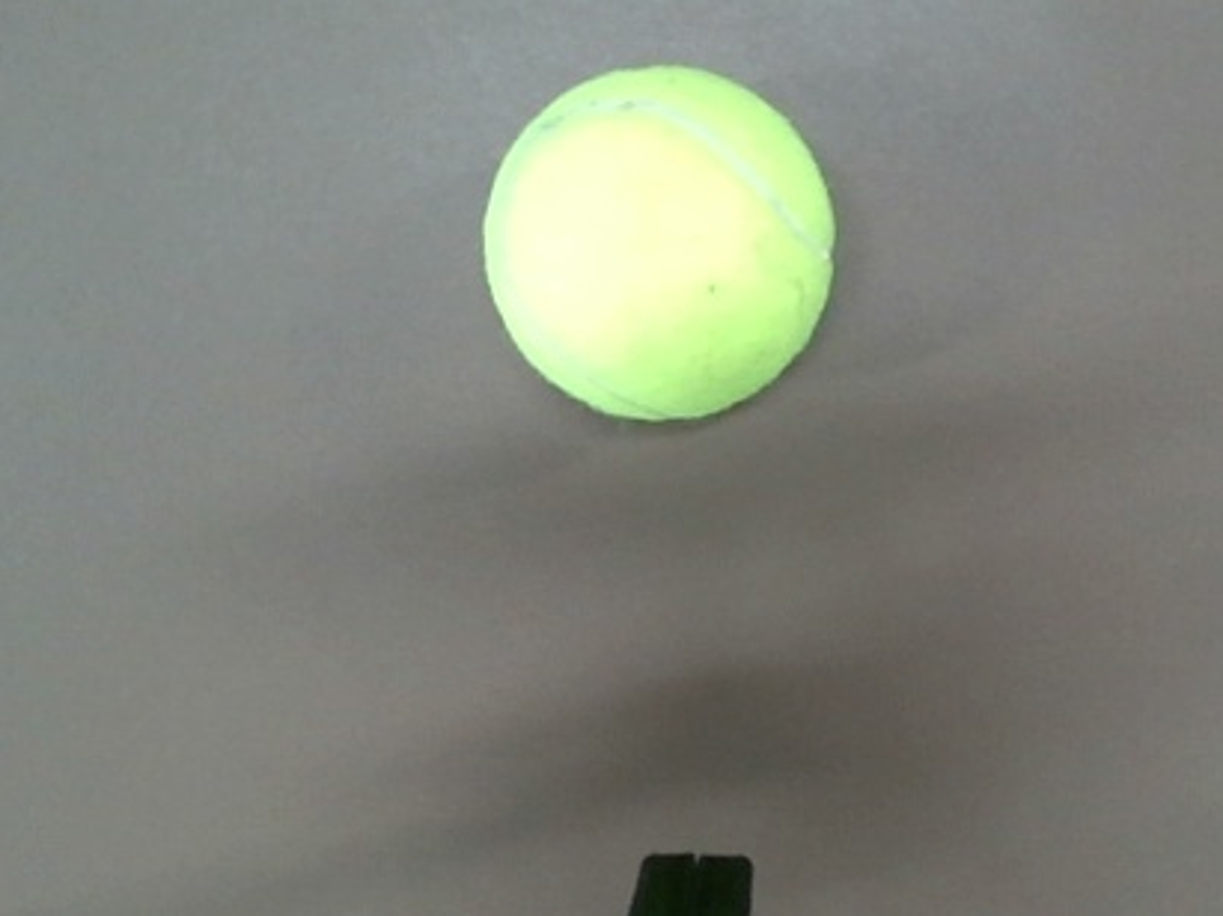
Set the gripper width for the tennis ball seen at column 659, row 221: how wide is it? Answer in a sentence. The width of the tennis ball seen at column 659, row 221 is 0.062 m.
Checking: how far is the tennis ball seen at column 659, row 221 from my camera right now? Answer in a sentence. Relative to the camera, the tennis ball seen at column 659, row 221 sits at a depth of 0.195 m.
